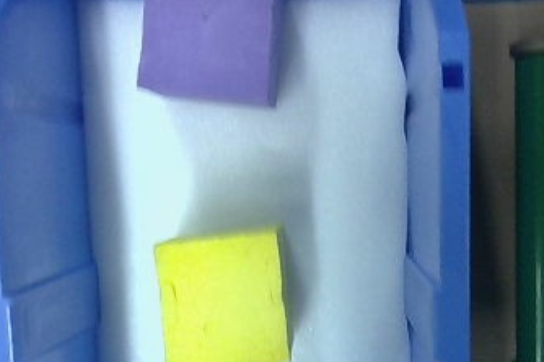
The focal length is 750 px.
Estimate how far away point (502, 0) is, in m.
0.42
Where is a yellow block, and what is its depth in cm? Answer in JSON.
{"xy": [223, 302], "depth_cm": 35.3}
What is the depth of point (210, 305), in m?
0.35
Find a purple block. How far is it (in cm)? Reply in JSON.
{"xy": [209, 26], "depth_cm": 35.8}
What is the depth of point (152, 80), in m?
0.36
